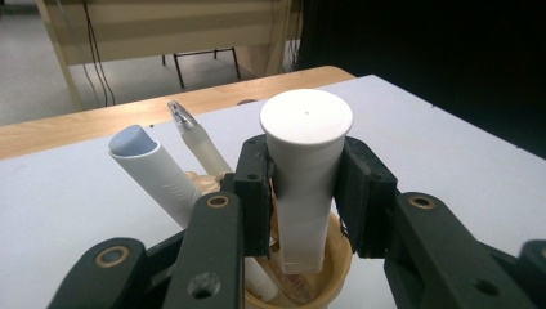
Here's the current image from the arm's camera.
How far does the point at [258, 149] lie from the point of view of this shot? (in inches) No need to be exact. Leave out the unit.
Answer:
4
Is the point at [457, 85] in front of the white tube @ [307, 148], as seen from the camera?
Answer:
no
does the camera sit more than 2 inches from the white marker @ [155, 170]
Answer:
yes
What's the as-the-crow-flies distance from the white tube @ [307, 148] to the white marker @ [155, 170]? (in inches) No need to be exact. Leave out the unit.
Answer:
2
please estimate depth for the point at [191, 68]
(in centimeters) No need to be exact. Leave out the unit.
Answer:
211
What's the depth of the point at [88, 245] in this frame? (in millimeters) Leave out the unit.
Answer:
203
